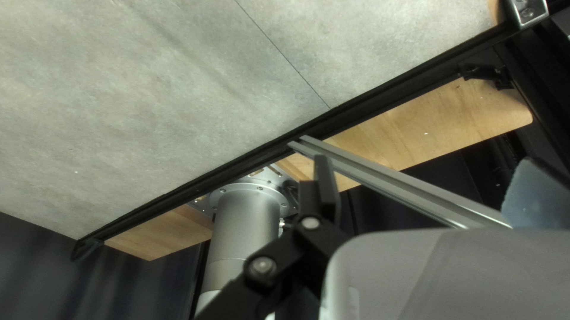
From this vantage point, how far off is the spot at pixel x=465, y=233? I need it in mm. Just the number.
81
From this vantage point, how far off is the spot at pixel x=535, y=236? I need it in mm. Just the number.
79
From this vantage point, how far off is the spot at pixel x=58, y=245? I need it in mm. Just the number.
619
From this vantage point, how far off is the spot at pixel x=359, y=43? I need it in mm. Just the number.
288
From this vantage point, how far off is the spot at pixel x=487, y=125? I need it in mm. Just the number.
364
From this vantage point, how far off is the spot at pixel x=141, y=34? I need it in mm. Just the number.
291
